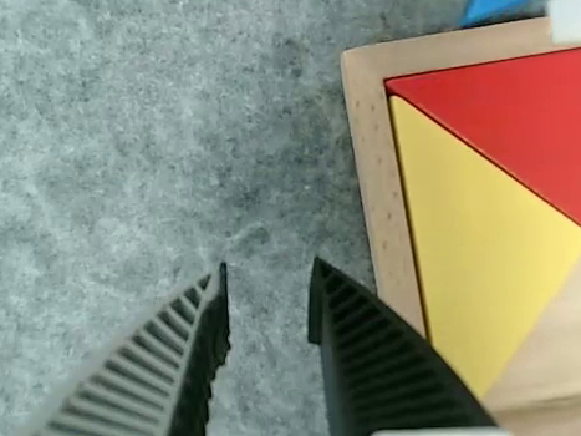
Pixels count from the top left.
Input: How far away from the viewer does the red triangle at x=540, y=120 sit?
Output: I'd say 15.6 cm.
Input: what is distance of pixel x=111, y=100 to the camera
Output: 16.0 cm, roughly.
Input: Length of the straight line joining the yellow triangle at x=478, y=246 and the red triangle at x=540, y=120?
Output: Best guess: 3.9 cm.
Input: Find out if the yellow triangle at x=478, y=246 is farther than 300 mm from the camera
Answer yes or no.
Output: no
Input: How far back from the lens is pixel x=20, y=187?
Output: I'd say 16.0 cm.
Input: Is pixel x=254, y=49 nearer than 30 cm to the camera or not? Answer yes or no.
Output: yes
